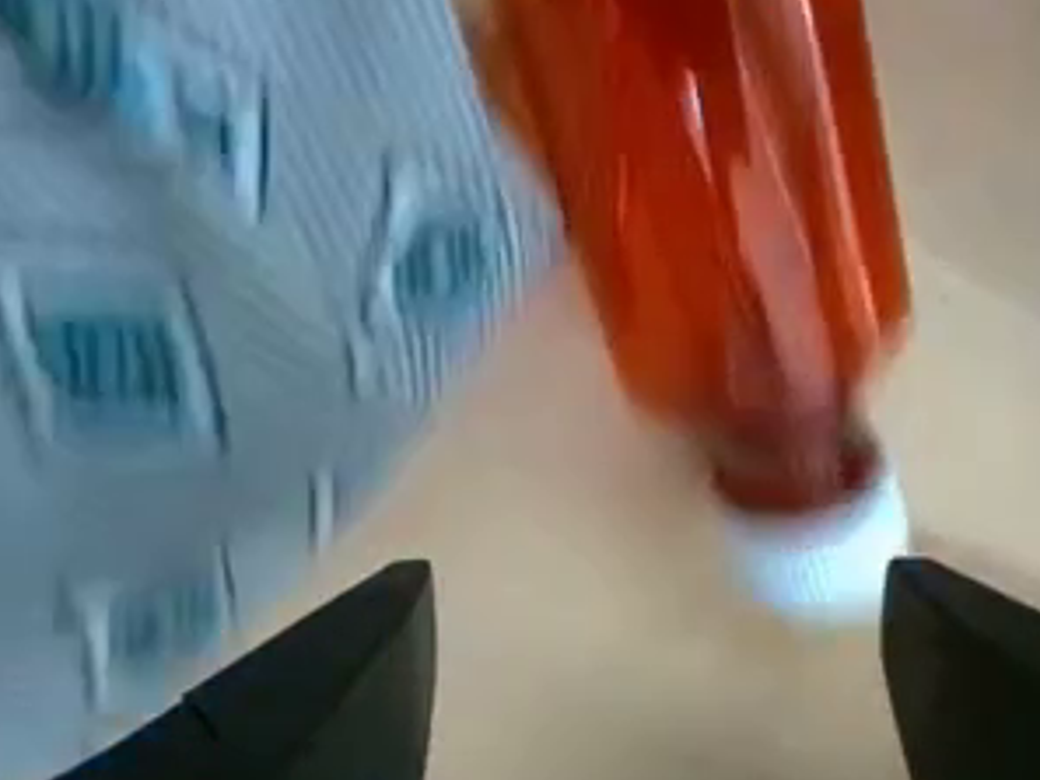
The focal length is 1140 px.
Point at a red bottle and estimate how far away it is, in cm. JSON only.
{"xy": [677, 12], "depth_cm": 12.3}
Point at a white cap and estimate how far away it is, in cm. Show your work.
Location: (817, 554)
Endpoints: (744, 582), (909, 535)
Span in the image = sqrt((909 - 744)^2 + (582 - 535)^2) = 172 px
Real span: about 2.6 cm
Depth = focal length * real span / span in the image = 1140 * 2.6 / 172 = 17.2 cm
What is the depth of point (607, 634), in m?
0.208
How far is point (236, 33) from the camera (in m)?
0.098
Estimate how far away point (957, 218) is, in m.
0.177
